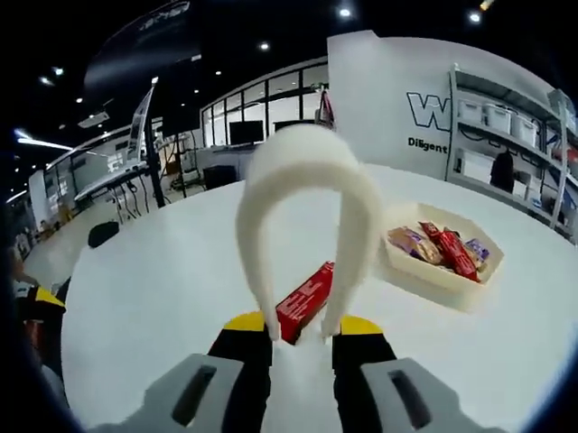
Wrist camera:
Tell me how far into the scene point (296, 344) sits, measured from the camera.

The camera is 130 millimetres from point (296, 344).

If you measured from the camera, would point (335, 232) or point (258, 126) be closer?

Point (335, 232) is closest.

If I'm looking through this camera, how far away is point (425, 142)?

About 1726 millimetres from the camera.

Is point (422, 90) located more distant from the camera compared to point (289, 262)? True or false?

True

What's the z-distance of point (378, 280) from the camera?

It's roughly 191 millimetres from the lens.

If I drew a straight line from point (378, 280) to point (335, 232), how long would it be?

I'd say 111 millimetres.

